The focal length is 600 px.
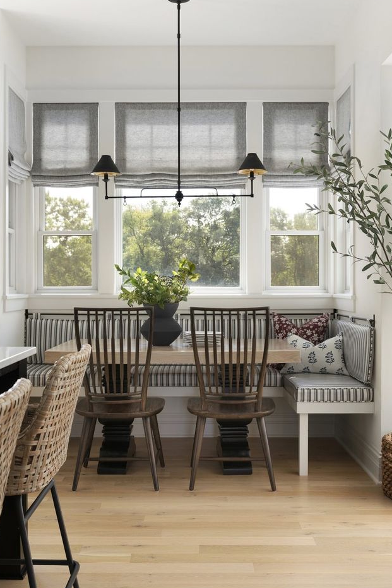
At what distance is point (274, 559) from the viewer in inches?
101

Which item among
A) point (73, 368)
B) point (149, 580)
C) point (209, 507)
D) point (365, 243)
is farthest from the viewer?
point (365, 243)

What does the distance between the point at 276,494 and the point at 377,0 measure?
300cm

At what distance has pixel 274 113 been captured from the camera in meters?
4.78

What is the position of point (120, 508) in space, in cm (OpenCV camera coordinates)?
(-39, 112, 317)

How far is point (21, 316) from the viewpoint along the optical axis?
4619mm

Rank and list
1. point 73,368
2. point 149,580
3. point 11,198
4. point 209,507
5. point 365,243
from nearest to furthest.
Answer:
point 73,368
point 149,580
point 209,507
point 365,243
point 11,198

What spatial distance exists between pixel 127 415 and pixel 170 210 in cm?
199

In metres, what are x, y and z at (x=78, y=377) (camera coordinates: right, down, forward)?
(-0.37, 0.26, 1.89)

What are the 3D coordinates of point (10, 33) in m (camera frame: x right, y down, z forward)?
(-1.34, -1.88, 4.33)

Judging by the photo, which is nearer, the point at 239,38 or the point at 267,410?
the point at 267,410

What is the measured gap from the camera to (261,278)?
15.7 ft

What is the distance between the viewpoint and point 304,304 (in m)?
4.75

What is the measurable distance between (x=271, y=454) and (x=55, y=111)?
310 centimetres

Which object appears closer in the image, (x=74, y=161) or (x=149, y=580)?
(x=149, y=580)

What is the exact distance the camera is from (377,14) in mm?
3669

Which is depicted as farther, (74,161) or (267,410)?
(74,161)

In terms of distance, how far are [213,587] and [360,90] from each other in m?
3.19

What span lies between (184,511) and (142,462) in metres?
0.94

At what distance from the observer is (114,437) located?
12.7ft

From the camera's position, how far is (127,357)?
358 centimetres

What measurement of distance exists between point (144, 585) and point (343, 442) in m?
2.48

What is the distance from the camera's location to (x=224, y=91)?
4.76m
